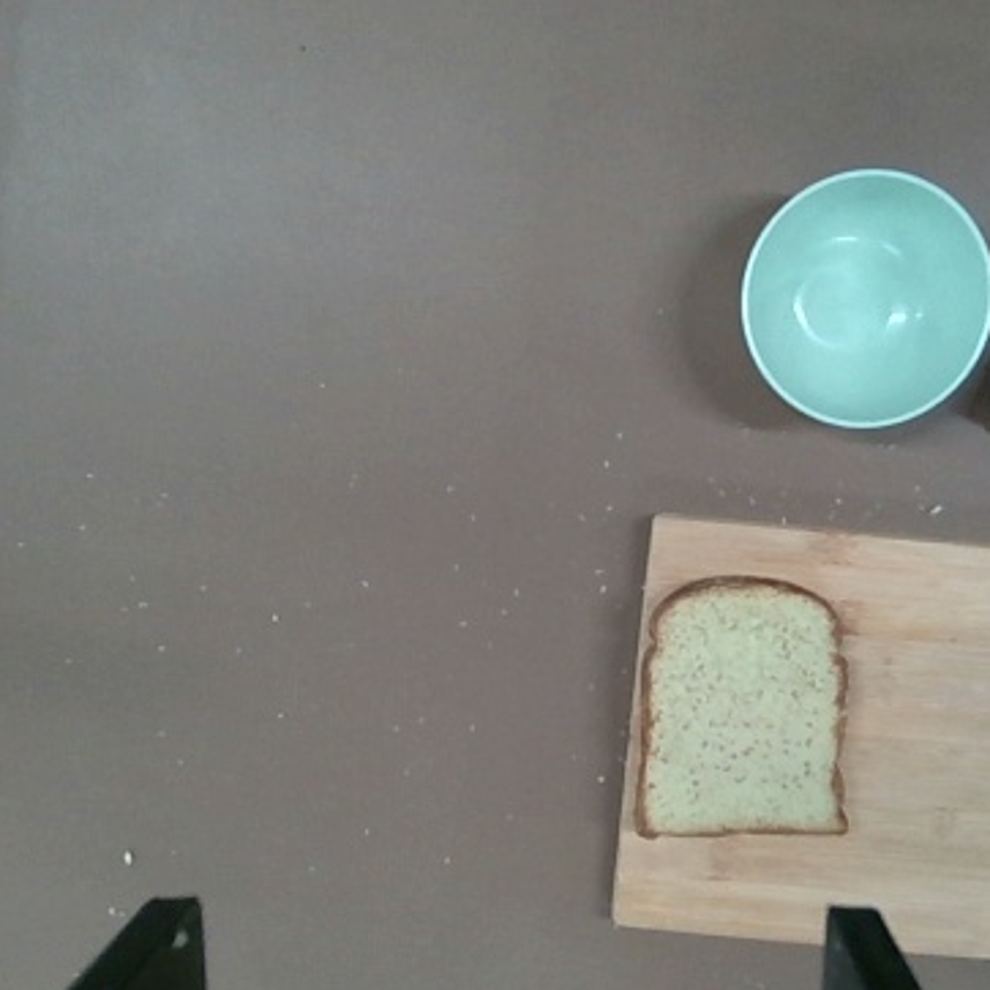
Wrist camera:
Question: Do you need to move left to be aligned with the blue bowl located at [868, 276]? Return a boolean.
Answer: false

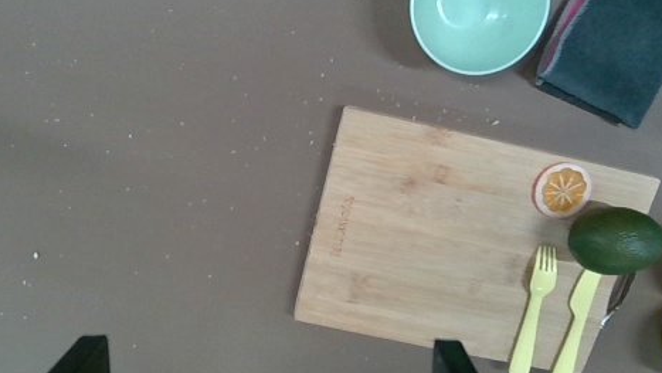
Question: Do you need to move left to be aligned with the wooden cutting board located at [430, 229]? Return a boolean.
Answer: false

